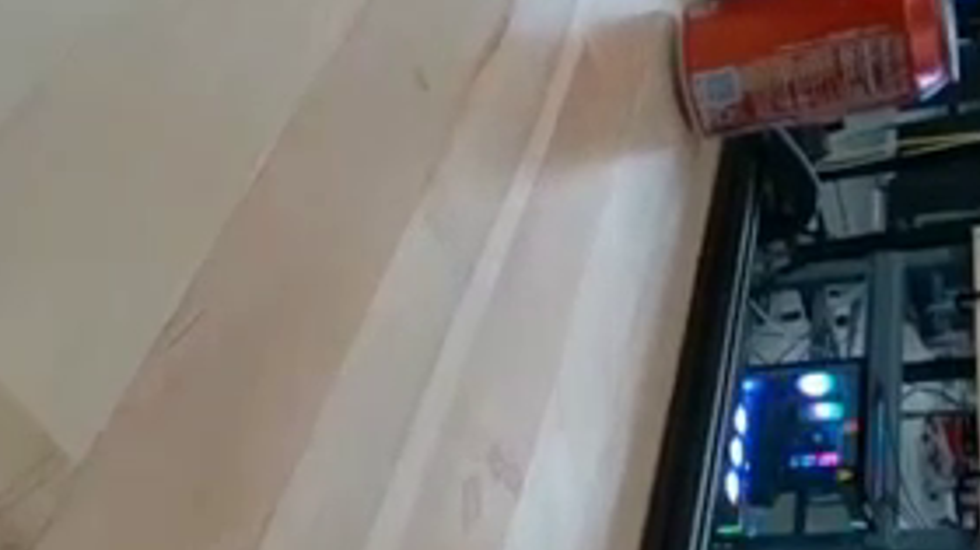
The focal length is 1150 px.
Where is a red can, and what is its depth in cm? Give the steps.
Position in the image: (817, 43)
Endpoints: (680, 78), (950, 23)
Apparent size = √((950 - 680)² + (78 - 23)²) = 276 px
True size ≈ 12.1 cm
Depth = focal length · true size / apparent size = 1150 · 12.1 / 276 = 50.4 cm
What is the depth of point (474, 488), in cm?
34.5
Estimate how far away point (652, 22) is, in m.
0.533
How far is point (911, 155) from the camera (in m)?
3.395
